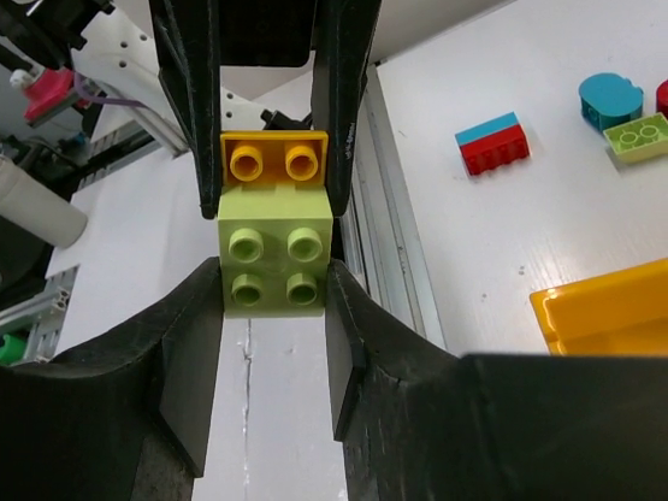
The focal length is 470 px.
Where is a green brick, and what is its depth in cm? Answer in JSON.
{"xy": [276, 227], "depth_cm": 12.9}
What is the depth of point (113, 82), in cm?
47.4
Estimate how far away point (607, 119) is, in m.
0.44
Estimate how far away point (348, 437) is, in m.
0.09
